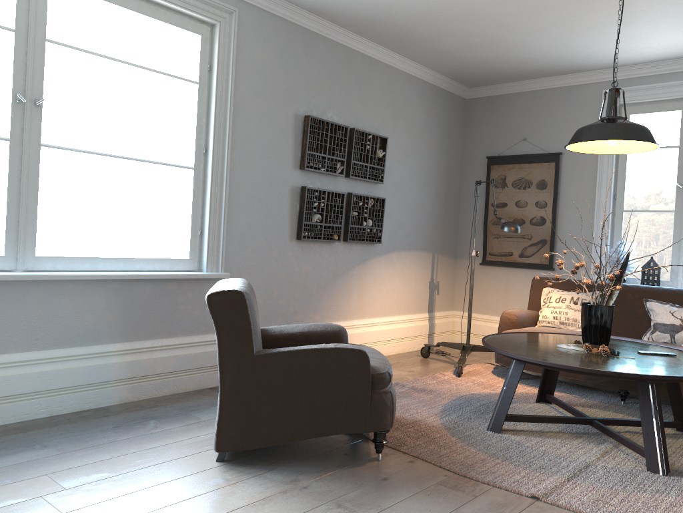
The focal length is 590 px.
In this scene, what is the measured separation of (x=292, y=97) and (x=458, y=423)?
2622 millimetres

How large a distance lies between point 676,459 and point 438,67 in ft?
12.9

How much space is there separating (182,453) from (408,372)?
2.43m

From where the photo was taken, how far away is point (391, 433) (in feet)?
10.5

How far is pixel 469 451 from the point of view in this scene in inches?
118

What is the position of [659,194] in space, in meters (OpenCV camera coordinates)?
(2.78, -0.51, 5.18)

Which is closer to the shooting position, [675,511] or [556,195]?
[675,511]

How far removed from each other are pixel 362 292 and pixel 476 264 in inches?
64.5

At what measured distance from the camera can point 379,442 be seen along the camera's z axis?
2.83 meters

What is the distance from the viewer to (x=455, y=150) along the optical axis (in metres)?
6.30

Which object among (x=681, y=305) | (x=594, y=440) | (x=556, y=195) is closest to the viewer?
(x=594, y=440)

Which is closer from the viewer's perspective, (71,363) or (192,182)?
(71,363)

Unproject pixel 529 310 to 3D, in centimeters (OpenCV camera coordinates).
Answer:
(163, 50, 513)

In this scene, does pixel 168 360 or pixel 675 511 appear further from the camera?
pixel 168 360

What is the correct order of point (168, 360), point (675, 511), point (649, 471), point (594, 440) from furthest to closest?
1. point (168, 360)
2. point (594, 440)
3. point (649, 471)
4. point (675, 511)

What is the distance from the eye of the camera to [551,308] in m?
4.88

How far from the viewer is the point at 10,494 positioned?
225 centimetres

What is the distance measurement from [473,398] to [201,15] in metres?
3.08

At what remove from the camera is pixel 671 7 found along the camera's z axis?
157 inches

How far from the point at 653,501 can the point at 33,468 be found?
263cm

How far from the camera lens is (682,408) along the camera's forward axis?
3.46 meters

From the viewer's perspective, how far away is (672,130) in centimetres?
512

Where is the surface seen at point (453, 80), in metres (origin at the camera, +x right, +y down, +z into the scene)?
(1.14, -1.75, 6.02)
